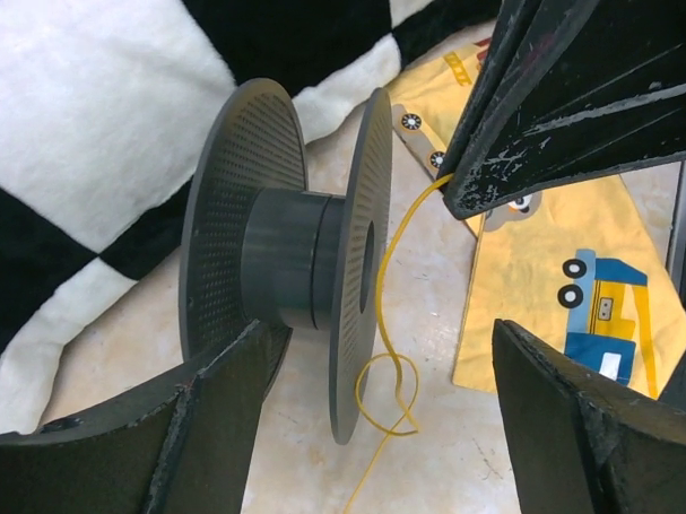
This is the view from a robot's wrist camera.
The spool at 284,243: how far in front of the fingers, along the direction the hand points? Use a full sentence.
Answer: Projected onto the approach axis, the distance from the fingertips to the spool at 284,243 comes to 9.0 cm.
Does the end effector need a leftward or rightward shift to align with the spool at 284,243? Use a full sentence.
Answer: Horizontally, the spool at 284,243 is offset from the gripper to the left.
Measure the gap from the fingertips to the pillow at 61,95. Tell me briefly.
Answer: Distance from the fingertips to the pillow at 61,95: 25.3 cm.
